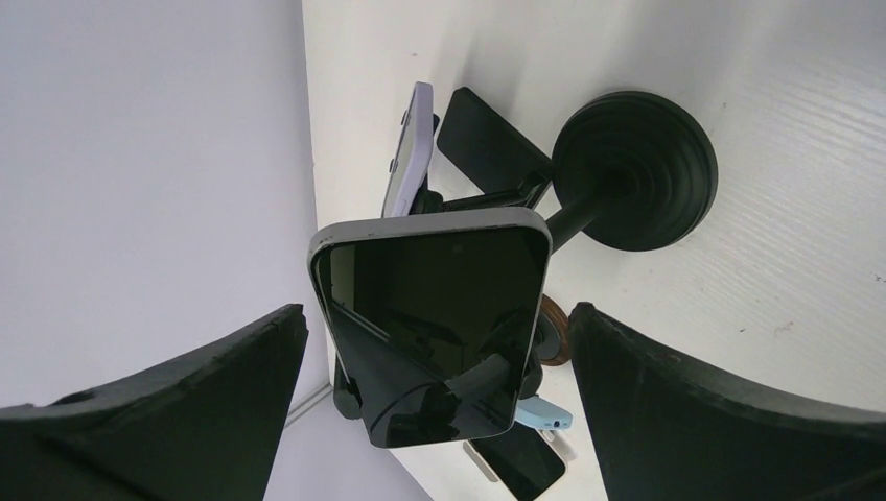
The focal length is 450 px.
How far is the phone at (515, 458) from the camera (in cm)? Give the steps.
Real span ≈ 7.1 cm
Opposite edges: (496, 476), (541, 436)
Span in pixels = sqrt((541 - 496)^2 + (476 - 436)^2) = 60 px
Distance = focal length * real span / span in pixels = 450 * 7.1 / 60 = 53.2 cm
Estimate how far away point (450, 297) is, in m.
0.140
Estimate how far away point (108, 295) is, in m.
0.538
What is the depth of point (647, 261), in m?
0.338
